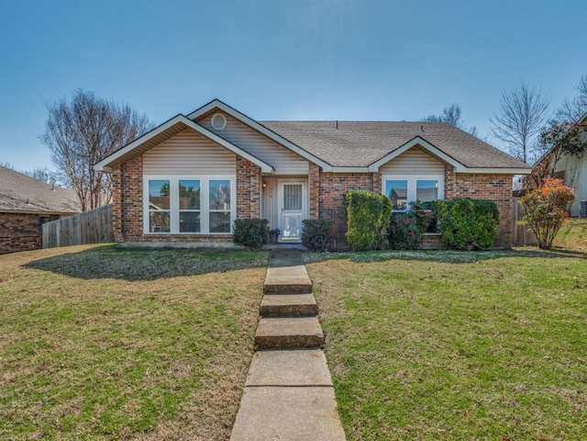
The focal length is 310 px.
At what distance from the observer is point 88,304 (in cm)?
502

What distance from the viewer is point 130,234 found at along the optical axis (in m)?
10.9

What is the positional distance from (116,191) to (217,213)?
3566mm

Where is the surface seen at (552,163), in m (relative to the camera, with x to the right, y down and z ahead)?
(16.16, -3.58, 19.39)

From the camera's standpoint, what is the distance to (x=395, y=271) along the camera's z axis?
22.4 ft

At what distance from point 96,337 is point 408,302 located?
4450 mm

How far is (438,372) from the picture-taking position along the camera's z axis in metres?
3.18

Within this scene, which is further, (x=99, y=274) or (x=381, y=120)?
(x=381, y=120)

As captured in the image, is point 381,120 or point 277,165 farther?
point 381,120

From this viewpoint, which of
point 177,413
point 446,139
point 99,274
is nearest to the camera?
point 177,413

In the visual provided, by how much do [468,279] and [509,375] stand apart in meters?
3.30

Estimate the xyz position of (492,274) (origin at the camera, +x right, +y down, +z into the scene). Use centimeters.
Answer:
(422, 113, 657)

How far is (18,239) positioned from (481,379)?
2188 cm

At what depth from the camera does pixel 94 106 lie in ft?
70.5

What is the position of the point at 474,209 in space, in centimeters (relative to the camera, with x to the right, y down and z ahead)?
(588, -37, 1009)

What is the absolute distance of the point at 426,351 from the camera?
3566 millimetres

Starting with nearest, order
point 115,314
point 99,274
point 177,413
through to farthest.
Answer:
1. point 177,413
2. point 115,314
3. point 99,274

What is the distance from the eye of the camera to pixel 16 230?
1692 centimetres

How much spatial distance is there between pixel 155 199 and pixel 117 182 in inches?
53.9

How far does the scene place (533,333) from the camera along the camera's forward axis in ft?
12.9

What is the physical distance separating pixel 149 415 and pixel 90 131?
2389 centimetres

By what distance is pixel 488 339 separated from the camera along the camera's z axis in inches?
150

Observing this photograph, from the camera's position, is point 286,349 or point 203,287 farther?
point 203,287
